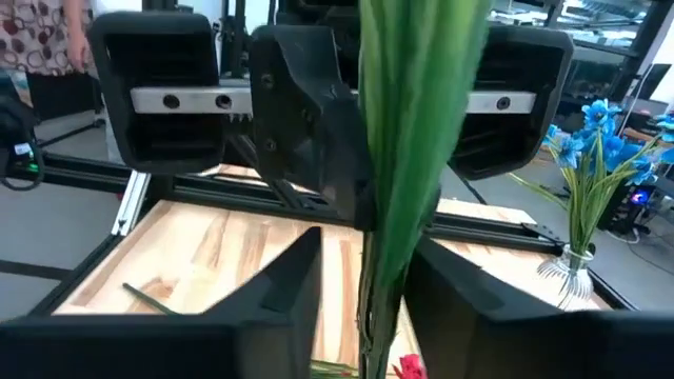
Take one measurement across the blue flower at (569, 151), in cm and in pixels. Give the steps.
True size ≈ 3.0 cm
Edges: (566, 166), (573, 138)
Apparent size = √((573 - 566)² + (166 - 138)²) = 29 px
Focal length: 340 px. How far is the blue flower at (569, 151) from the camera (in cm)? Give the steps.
Distance from the camera = focal length · true size / apparent size = 340 · 3.0 / 29 = 35.2 cm
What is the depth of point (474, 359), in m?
0.06
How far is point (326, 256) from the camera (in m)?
0.51
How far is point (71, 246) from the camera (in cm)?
158.7
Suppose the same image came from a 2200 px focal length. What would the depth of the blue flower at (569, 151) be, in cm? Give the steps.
Distance from the camera = focal length · true size / apparent size = 2200 · 3.0 / 29 = 227.6 cm
